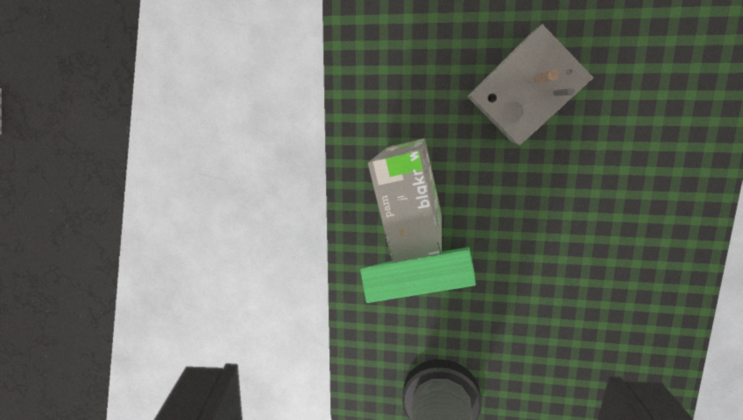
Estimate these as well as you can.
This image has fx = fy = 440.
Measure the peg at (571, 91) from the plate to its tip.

4.6 cm

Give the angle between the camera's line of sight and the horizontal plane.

74 deg

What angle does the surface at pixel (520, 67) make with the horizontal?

0 deg

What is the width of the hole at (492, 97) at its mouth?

0.8 cm

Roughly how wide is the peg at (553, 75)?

0.8 cm

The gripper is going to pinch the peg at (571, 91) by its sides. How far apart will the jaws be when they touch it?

0.5 cm

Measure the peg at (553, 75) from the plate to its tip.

5.5 cm

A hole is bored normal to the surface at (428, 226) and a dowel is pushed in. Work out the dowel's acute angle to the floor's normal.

0 deg

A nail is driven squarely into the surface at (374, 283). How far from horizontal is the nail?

72 deg

